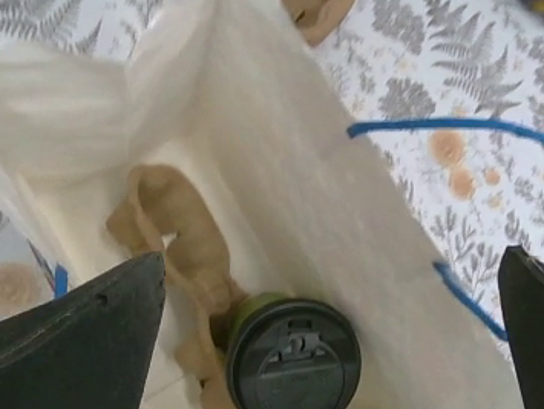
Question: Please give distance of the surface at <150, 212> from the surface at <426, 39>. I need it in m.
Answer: 0.341 metres

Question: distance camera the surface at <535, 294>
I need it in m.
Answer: 0.119 metres

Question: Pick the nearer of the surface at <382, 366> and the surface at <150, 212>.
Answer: the surface at <382, 366>

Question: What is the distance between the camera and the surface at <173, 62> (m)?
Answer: 0.325 metres

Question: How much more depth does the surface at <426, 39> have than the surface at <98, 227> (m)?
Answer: 0.110 metres

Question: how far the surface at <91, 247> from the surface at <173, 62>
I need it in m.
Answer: 0.229 metres

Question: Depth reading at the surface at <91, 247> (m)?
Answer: 0.503 metres

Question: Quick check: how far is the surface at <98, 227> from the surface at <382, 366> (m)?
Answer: 0.257 metres

